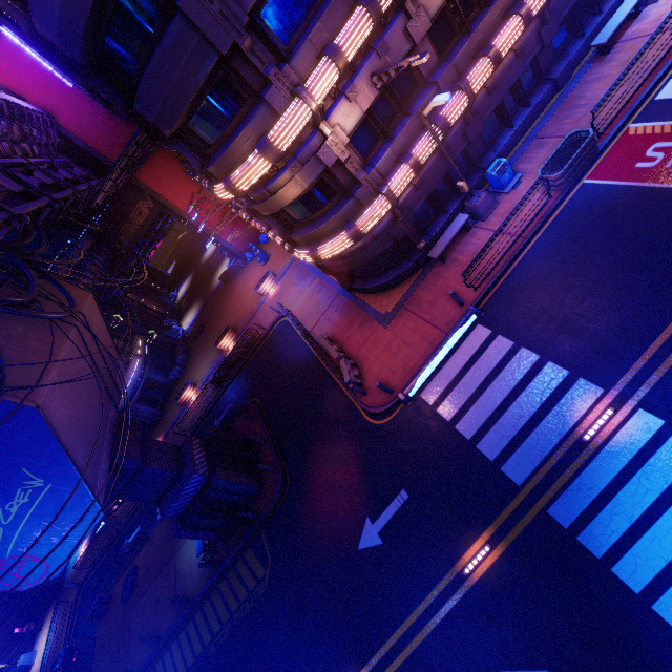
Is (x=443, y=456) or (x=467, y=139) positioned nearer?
(x=443, y=456)

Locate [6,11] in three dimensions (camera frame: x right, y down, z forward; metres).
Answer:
(-10.42, -10.29, 10.64)

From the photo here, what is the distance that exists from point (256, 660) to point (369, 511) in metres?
7.83

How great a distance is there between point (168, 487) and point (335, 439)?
8577mm

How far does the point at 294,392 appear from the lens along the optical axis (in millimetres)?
20344

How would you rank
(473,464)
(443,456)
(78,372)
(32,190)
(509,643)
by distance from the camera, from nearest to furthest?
(509,643), (473,464), (443,456), (78,372), (32,190)

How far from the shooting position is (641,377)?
369 inches

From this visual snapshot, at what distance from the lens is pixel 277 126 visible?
1137 cm

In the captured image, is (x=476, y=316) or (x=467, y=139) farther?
(x=467, y=139)

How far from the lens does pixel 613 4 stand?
1547cm

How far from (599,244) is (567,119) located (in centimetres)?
735

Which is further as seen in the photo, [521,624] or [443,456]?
[443,456]

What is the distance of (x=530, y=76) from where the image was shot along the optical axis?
631 inches

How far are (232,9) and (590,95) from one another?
15105 mm

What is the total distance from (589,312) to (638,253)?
2.36 meters

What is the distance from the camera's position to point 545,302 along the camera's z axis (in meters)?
12.2

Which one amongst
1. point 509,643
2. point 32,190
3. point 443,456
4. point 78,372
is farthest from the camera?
point 32,190

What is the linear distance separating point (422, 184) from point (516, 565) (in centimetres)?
1450

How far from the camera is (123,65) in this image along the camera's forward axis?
11.5 m

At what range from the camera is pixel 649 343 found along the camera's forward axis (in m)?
9.59

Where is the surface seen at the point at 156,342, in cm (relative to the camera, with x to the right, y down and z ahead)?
(-2065, 79, 3875)

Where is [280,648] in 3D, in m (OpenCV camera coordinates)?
(-2.18, 12.33, 13.27)

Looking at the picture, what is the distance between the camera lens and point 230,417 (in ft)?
80.0
